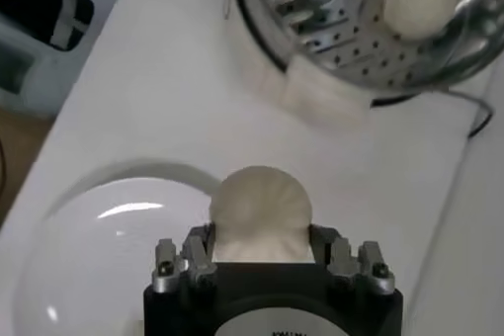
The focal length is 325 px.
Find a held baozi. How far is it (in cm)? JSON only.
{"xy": [260, 213], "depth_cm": 22.9}
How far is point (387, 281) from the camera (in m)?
0.148
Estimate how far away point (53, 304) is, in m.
0.421
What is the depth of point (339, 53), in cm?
35.1
